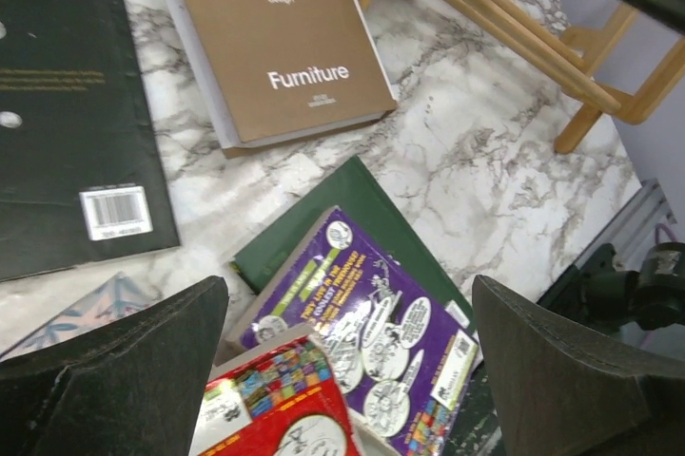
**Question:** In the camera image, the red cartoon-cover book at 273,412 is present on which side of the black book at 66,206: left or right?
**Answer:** right

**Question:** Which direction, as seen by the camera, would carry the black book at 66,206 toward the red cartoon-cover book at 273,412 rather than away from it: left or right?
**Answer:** right

